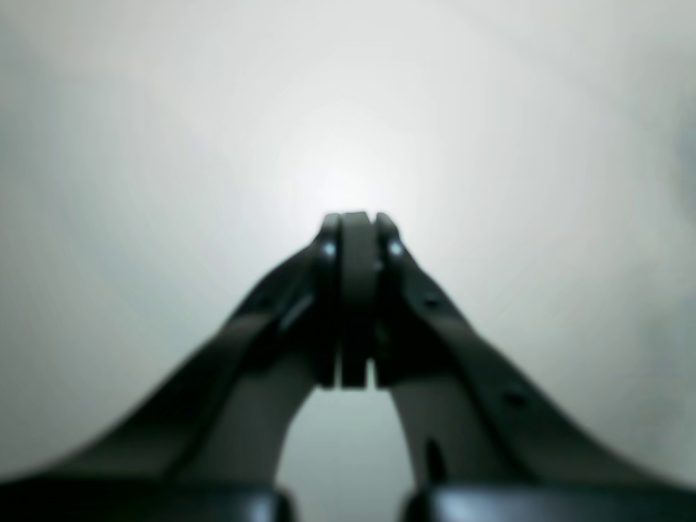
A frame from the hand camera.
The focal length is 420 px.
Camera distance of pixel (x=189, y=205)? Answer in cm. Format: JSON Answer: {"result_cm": 26.2}
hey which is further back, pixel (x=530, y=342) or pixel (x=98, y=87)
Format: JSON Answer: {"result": "pixel (x=98, y=87)"}
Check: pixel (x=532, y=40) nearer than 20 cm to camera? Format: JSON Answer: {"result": false}
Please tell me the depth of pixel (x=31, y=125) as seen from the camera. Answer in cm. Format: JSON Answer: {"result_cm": 28.2}
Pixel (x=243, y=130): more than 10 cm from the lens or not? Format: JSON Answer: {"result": true}
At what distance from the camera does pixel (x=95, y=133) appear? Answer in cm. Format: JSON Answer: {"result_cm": 28.1}
